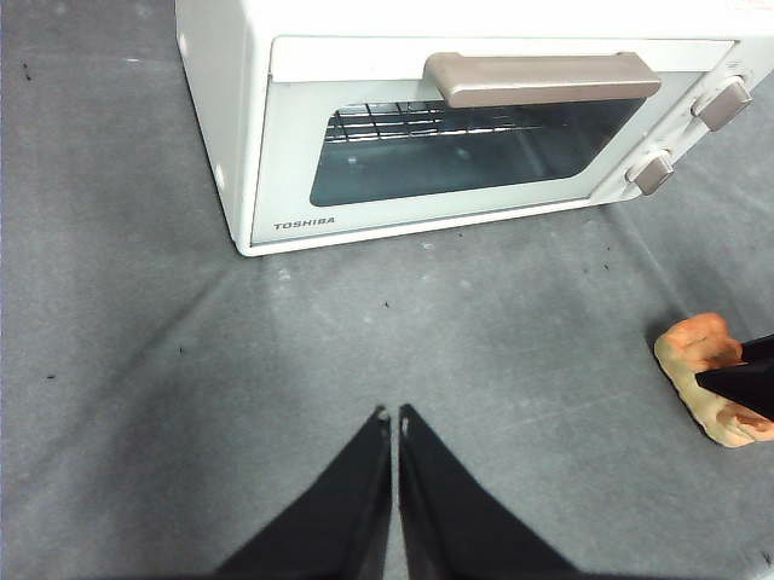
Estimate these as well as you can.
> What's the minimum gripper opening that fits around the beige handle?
0.023 metres
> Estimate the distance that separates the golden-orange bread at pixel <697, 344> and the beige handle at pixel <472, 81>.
0.297 metres
